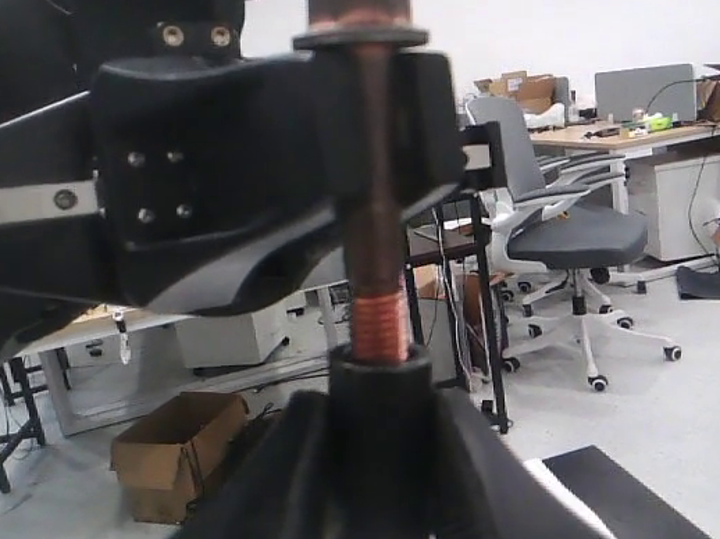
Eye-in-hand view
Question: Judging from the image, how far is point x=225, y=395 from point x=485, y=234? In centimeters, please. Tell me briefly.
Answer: Point x=225, y=395 and point x=485, y=234 sit about 102.9 centimeters from each other.

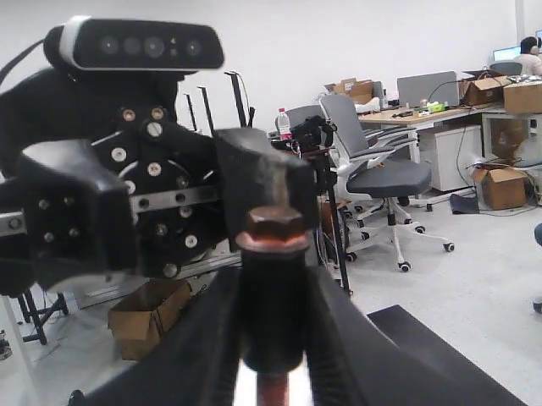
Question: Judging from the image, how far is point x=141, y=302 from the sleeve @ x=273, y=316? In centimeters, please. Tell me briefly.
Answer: Point x=141, y=302 and the sleeve @ x=273, y=316 sit about 223.8 centimeters from each other.

